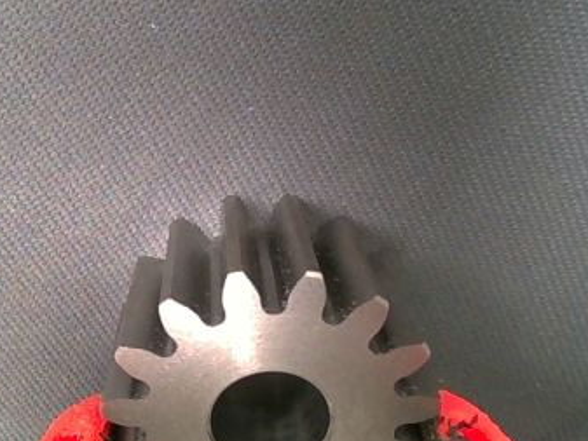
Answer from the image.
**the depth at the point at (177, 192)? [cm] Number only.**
9.6

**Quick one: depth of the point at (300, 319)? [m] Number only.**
0.076

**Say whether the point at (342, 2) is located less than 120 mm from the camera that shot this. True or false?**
True

